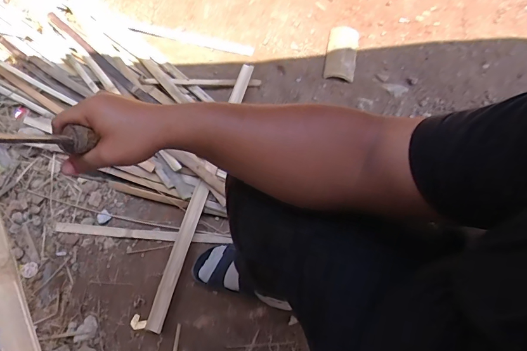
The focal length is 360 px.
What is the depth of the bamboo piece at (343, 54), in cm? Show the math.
Edges: (345, 26), (337, 78)
Real size ~ 15.8 cm
Size in the image = sqrt((345 - 337)**2 + (78 - 26)**2) = 53 px
Depth = focal length * real size / size in the image = 360 * 15.8 / 53 = 107.3 cm
